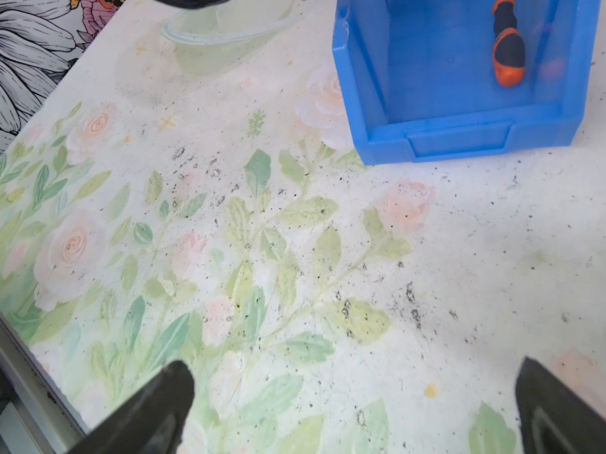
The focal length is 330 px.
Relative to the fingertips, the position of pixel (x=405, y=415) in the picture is lower.
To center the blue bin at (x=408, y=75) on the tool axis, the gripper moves 6.0 cm to the right and 3.2 cm up.
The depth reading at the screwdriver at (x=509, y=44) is 27.9 cm.
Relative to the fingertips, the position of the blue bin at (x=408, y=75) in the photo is higher.
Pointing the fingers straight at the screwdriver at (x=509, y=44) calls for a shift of 13.7 cm to the right and 6.3 cm up.
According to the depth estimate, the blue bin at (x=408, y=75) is 33.2 cm from the camera.
